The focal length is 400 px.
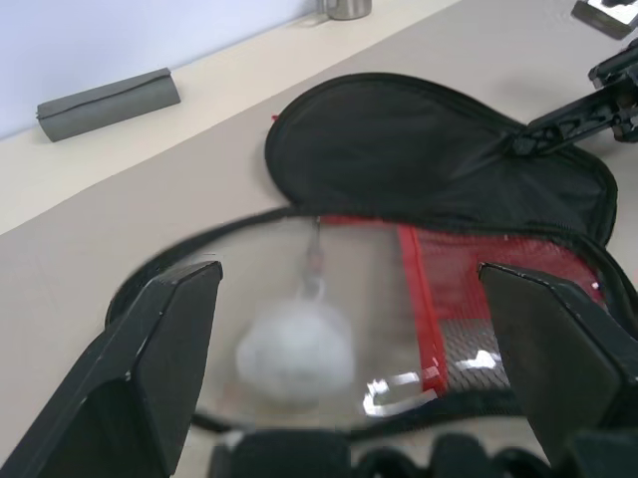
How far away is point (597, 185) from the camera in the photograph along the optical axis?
28.1cm

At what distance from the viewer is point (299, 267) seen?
248 millimetres

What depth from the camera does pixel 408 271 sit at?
0.213 meters

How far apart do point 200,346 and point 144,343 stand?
25 mm

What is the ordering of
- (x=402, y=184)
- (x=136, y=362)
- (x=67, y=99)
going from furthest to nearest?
(x=67, y=99) → (x=402, y=184) → (x=136, y=362)

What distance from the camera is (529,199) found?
0.283 meters

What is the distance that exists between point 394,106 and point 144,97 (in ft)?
1.040

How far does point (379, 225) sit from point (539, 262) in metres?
0.097

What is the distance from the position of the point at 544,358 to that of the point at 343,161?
0.257m

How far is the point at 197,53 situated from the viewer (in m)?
0.608

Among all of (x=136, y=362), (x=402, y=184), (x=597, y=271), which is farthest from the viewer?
(x=402, y=184)

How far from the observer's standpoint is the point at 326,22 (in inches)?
26.60

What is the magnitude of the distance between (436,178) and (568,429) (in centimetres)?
24.3

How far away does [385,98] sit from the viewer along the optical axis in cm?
39.0

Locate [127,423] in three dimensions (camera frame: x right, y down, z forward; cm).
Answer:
(-2.9, 2.8, 6.0)

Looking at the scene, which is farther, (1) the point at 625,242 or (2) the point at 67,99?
(2) the point at 67,99

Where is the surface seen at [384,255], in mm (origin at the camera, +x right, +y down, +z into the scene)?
(43, 8, 244)

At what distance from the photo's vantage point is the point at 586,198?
276 millimetres

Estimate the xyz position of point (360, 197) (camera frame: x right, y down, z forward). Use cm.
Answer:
(3.3, -3.2, 28.4)

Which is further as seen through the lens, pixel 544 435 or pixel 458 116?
pixel 458 116

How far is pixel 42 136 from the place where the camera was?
19.60 inches

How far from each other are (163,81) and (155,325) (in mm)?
503

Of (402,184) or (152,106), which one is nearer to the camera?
(402,184)
